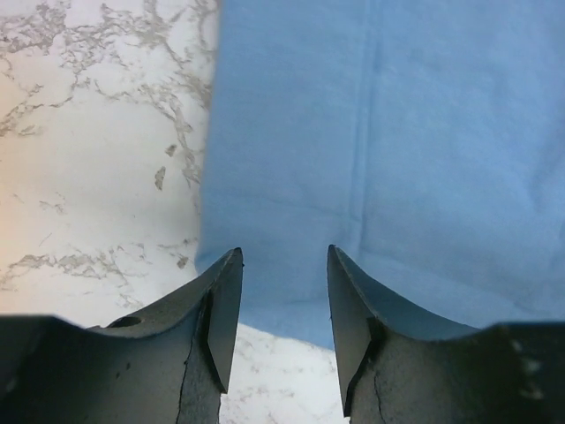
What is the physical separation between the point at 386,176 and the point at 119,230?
18.9cm

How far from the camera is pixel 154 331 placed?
0.212 ft

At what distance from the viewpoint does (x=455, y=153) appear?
215 millimetres

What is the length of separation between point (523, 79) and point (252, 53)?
0.16 m

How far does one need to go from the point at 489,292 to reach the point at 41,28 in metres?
0.34

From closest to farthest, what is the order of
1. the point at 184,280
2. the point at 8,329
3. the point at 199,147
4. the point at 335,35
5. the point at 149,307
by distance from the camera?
the point at 8,329
the point at 149,307
the point at 335,35
the point at 199,147
the point at 184,280

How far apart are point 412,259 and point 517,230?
0.228 ft

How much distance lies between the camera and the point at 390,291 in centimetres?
9.7

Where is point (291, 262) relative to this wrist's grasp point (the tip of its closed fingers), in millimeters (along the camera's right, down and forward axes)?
(5, 16, 92)

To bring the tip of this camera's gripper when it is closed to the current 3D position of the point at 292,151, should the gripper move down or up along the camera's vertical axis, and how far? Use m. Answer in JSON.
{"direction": "up", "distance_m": 0.058}

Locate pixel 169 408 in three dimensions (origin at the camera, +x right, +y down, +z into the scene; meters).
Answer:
(-0.022, 0.037, 0.065)

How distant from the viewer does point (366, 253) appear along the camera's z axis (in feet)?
0.77

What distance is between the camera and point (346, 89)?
213mm

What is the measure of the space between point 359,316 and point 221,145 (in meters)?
0.17

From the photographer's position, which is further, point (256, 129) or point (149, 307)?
point (256, 129)

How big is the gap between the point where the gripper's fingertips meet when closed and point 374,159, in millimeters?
106

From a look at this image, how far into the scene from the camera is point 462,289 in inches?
9.29

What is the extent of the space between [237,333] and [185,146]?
140 mm

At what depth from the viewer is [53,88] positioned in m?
0.23

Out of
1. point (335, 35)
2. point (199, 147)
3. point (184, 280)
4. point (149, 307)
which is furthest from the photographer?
point (184, 280)

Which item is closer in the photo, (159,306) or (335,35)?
(159,306)

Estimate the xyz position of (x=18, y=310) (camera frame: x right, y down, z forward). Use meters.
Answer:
(-0.212, 0.077, 0.270)

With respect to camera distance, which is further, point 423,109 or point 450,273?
point 450,273

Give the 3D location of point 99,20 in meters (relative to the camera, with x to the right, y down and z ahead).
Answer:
(-0.119, -0.122, 0.216)

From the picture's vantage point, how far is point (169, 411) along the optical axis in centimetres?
6.5

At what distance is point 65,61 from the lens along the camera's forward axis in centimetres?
22.4

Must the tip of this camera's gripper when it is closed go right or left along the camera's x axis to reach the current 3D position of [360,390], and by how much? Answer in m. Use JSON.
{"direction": "right", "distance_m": 0.019}
